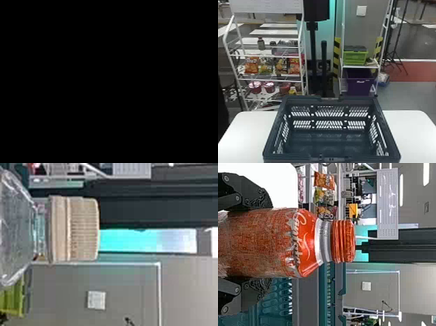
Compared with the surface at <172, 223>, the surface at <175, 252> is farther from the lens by 0.69 m.
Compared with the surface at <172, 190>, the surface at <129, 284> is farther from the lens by 0.74 m.
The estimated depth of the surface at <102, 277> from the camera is 2.32 m.
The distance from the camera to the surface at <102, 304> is 2.30 m.
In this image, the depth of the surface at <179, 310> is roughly 2.29 m.
